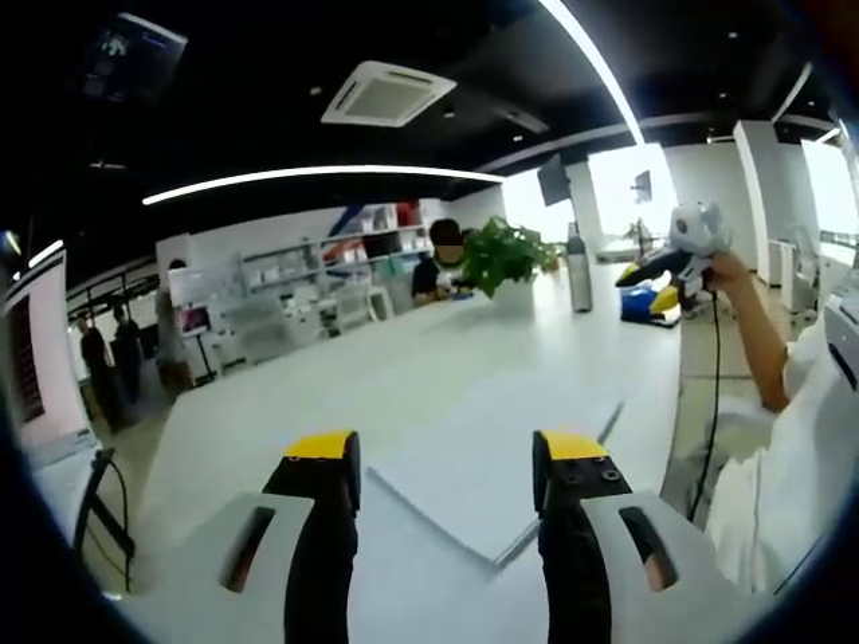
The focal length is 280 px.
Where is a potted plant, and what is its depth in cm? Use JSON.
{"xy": [505, 255], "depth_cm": 87.0}
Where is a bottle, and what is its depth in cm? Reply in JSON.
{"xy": [577, 254], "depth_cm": 79.0}
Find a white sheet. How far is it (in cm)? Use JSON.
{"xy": [461, 470], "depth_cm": 29.9}
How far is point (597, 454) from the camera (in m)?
0.079
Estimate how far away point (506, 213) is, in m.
5.995
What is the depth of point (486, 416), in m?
0.406
